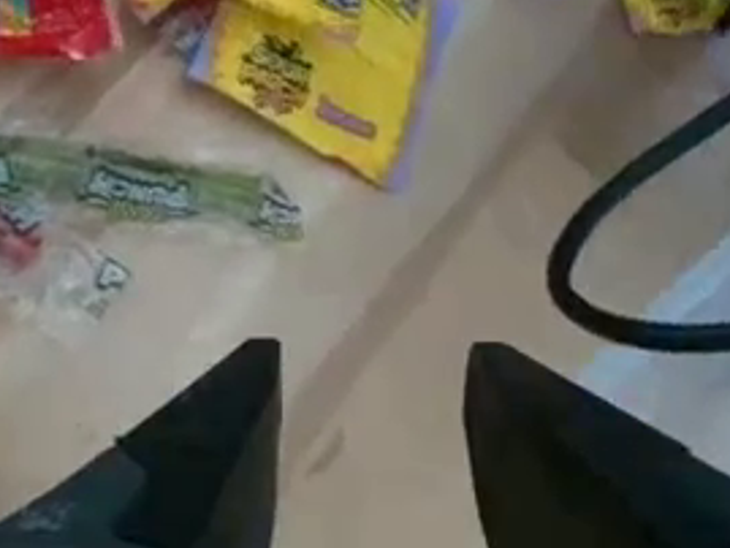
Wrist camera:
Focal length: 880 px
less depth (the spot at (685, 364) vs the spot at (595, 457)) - the spot at (595, 457)
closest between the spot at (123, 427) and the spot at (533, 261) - the spot at (123, 427)
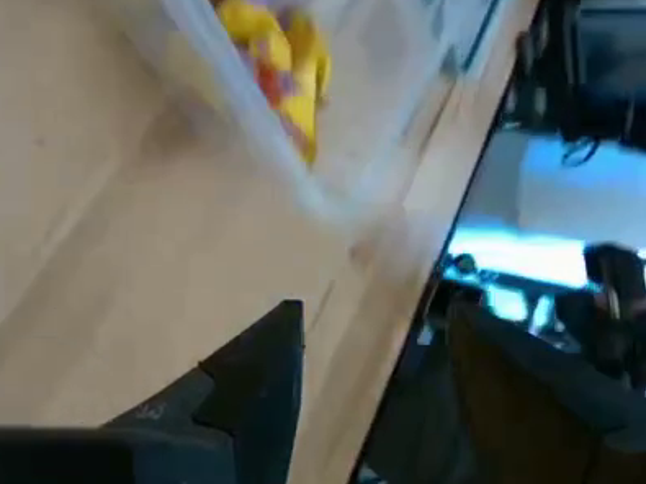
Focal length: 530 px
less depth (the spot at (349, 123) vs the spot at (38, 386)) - the spot at (38, 386)
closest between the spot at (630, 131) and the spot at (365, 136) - the spot at (365, 136)
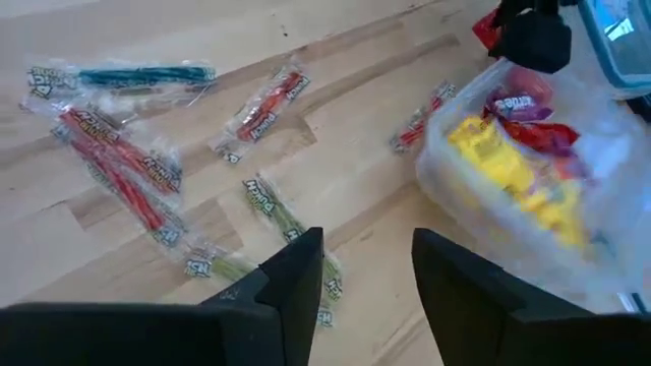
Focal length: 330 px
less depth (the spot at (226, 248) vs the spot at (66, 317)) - the spot at (66, 317)
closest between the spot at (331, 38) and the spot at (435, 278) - the spot at (435, 278)
